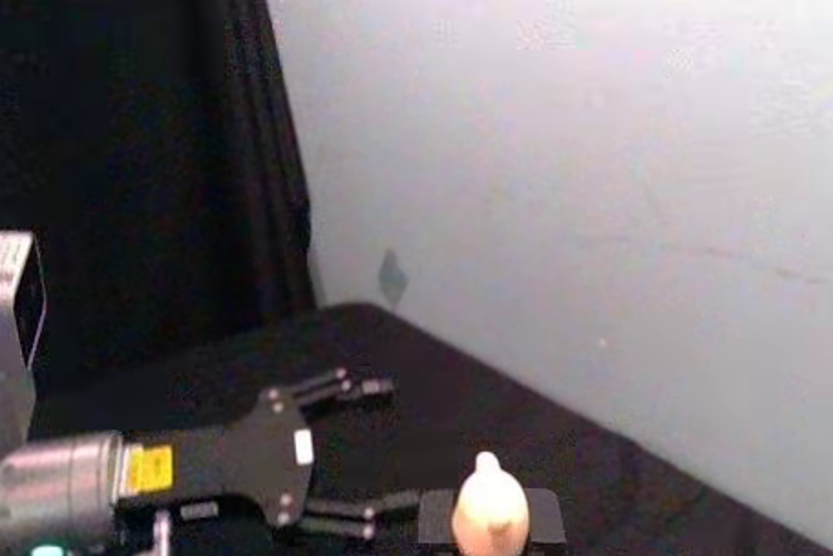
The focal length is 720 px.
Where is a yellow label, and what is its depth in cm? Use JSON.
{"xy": [152, 465], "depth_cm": 36.4}
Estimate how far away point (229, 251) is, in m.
0.997
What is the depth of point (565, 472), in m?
0.555
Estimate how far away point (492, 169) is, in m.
0.643
